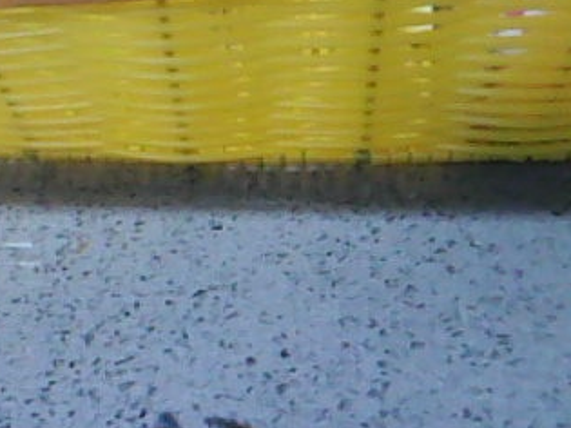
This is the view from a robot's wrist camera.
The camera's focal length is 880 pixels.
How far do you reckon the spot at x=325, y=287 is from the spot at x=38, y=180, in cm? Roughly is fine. ~9 cm
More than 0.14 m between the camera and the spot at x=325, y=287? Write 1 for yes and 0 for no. 1
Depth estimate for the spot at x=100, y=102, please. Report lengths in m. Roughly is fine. ~0.22 m
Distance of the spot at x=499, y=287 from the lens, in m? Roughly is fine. ~0.21 m
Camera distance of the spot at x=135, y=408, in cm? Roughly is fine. ~18 cm
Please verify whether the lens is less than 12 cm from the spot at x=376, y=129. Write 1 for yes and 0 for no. 0
